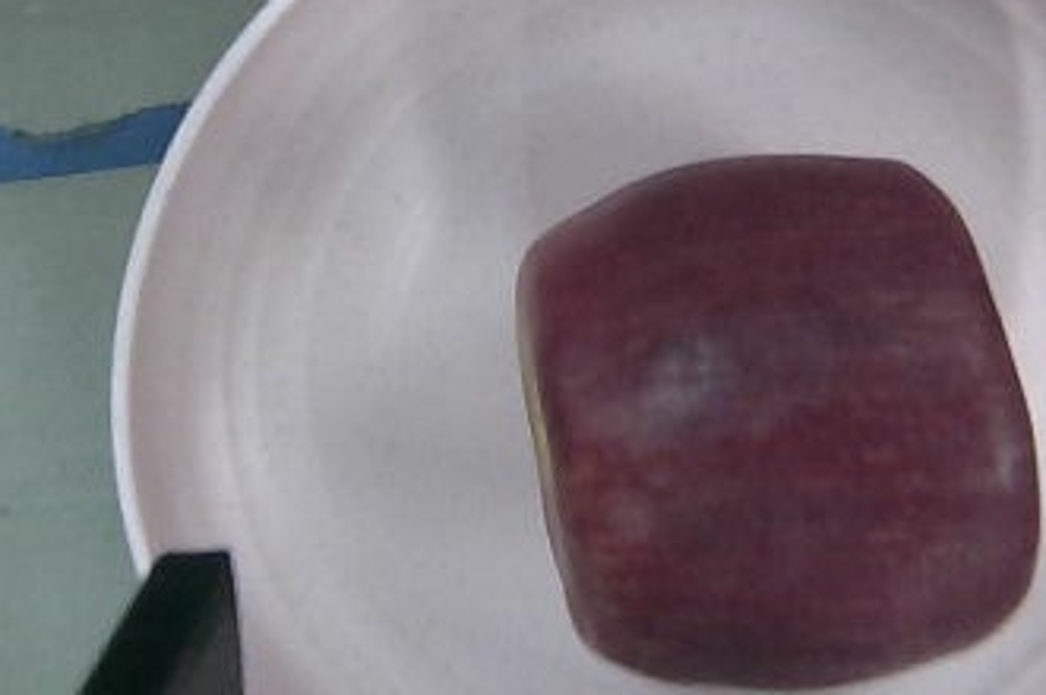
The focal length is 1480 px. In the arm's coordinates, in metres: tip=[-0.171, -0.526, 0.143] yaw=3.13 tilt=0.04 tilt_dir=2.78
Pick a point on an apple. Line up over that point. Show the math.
Apple: pixel (782, 412)
Spot straight below the gripper: (667, 530)
Offset right in the image ≈ 0.014 m
Offset up in the image ≈ 0.015 m
Image right, in the arm's axes = (cos(yaw), sin(yaw)) = (cos(3.13), sin(3.13)) = (-1.000, 0.012)
Image up, in the arm's axes = (-sin(yaw), cos(yaw)) = (-0.012, -1.000)
Move = offset right × image right + offset up × image up = 0.014 × (-1.000, 0.012) + 0.015 × (-0.012, -1.000) = (-0.014, -0.015) m
Target = tip + move = (-0.171, -0.526) + (-0.014, -0.015) = (-0.185, -0.541) m
Length of the move = √((-0.014)² + (-0.015)²) = 0.021 m
Lined up to begin with (within 0.02 m)? 0.021 ≥ 0.02, so no
